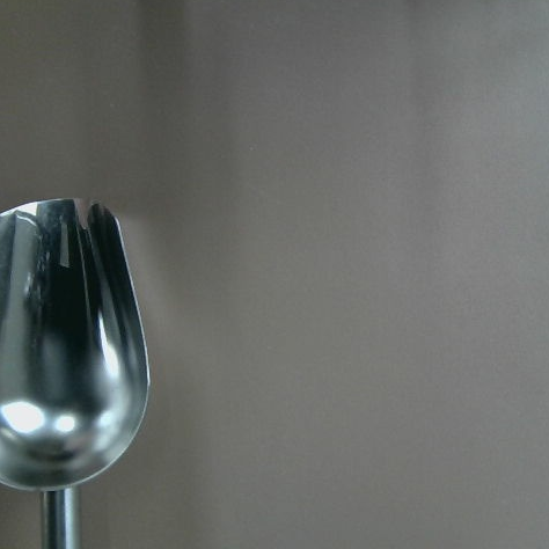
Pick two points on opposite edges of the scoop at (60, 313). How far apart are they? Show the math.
Real span ≈ 14.9 cm
Opposite edges: (35, 490), (77, 201)
Span in the image = √((77 - 35)² + (490 - 201)²) = 292 px
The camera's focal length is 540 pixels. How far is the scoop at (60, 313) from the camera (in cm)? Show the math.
Depth = focal length · real span / span in the image = 540 · 14.9 / 292 = 27.6 cm
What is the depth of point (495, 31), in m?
0.31
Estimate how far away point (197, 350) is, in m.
0.31
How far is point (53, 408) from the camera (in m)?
0.28
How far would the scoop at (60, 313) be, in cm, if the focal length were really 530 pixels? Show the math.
Depth = focal length · real span / span in the image = 530 · 14.9 / 292 = 27.0 cm
